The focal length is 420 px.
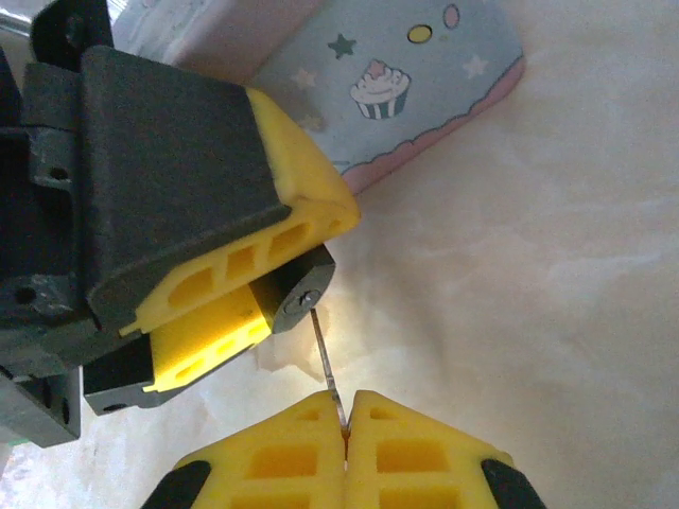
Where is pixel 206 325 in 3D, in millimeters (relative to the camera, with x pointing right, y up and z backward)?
(-36, -19, -111)

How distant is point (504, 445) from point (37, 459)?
12.68 inches

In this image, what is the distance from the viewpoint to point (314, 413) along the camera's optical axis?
0.081 m

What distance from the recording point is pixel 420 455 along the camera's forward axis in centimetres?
7.1

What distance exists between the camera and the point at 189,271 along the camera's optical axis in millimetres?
78

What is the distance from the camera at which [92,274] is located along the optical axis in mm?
67

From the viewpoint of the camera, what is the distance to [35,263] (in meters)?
0.074

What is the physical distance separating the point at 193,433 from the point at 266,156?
0.439 ft

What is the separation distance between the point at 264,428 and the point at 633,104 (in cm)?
11.0

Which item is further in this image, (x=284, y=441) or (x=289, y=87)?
(x=289, y=87)

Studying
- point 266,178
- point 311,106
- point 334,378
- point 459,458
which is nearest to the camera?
point 459,458

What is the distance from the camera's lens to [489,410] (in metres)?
0.096

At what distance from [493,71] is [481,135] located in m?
0.019

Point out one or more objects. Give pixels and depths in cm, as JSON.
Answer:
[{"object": "padlock", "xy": [305, 286], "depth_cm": 11.3}, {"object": "key", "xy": [328, 365], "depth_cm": 13.2}, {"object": "pale blue tin", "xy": [424, 74], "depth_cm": 10.9}]

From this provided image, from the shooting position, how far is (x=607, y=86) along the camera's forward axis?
0.104 m

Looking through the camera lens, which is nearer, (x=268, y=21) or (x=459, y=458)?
(x=459, y=458)

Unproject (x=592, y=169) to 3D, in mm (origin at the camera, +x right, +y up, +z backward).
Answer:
(61, 21, -100)

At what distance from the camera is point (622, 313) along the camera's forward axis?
8.5 centimetres
